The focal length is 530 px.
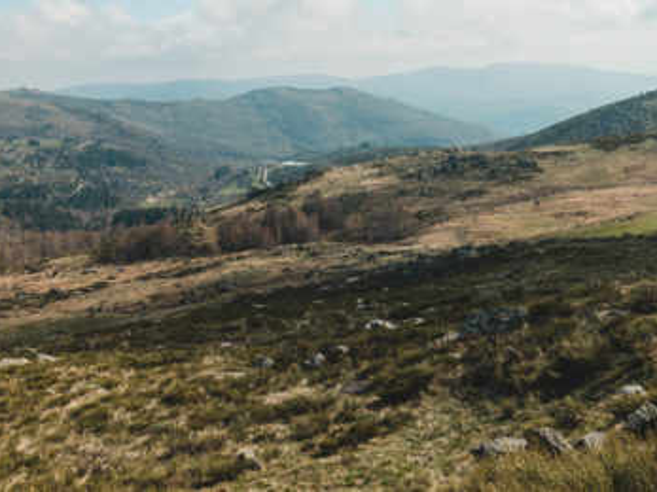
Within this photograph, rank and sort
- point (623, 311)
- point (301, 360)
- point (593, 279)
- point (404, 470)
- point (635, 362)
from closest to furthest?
point (404, 470) → point (635, 362) → point (623, 311) → point (301, 360) → point (593, 279)

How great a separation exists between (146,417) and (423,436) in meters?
8.97

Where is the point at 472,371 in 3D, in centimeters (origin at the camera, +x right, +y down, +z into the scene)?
(408, 354, 1434)

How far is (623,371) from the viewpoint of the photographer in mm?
11411

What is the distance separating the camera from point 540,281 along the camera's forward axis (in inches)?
1276

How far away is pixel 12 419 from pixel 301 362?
912 cm

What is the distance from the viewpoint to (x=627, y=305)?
1712 centimetres

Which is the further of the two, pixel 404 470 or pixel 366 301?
pixel 366 301

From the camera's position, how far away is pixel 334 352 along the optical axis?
21112 millimetres

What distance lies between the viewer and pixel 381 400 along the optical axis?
14703 millimetres

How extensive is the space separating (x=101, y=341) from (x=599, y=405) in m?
35.8

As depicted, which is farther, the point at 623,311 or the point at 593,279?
the point at 593,279

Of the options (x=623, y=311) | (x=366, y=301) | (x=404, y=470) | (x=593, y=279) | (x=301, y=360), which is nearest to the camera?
(x=404, y=470)

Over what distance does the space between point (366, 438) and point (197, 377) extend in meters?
10.7

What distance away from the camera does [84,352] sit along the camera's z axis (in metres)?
33.9

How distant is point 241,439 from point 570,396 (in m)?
7.96

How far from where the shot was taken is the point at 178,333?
3840 cm

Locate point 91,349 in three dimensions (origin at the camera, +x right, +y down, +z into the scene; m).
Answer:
(-14.15, 6.42, 36.38)

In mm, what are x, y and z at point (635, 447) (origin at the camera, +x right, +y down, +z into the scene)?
(3708, 2452, 5824)

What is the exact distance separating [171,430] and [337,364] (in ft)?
21.2

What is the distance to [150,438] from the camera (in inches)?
586

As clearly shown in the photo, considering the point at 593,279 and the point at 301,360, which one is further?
the point at 593,279

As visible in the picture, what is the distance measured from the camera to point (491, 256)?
4805 cm
